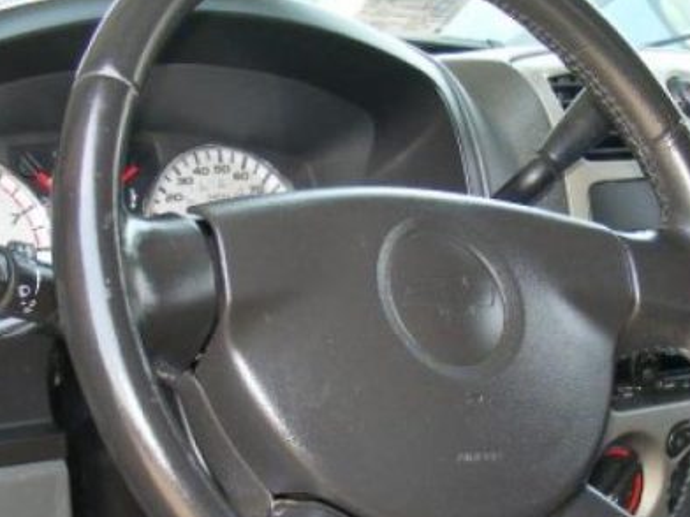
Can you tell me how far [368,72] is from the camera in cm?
161

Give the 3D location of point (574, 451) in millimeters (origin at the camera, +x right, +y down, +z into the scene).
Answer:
(175, 147, 1245)

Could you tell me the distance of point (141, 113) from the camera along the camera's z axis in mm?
1568

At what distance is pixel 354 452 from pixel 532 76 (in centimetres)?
69

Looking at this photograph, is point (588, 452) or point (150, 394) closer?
point (150, 394)

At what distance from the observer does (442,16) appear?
1954mm

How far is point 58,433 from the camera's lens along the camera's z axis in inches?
57.1

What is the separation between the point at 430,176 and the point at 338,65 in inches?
5.6

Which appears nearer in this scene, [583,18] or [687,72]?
[583,18]

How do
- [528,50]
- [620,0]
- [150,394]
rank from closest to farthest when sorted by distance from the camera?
[150,394], [528,50], [620,0]

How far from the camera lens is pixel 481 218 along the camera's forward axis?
128cm

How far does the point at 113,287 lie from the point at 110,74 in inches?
6.1

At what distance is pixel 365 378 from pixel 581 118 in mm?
381

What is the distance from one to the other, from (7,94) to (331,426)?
0.53m

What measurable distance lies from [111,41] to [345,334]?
262 millimetres

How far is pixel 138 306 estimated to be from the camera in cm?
112

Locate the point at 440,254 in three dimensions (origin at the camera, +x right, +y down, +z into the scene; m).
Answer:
(0.07, 0.00, 1.24)

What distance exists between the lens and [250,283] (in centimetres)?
116

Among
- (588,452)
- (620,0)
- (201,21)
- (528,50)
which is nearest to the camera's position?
(588,452)

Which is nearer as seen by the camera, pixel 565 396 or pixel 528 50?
pixel 565 396

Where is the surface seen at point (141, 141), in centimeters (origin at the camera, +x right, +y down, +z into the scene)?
(-19, -11, 160)

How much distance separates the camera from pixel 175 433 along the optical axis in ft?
3.50

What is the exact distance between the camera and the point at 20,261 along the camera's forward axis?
1152 millimetres
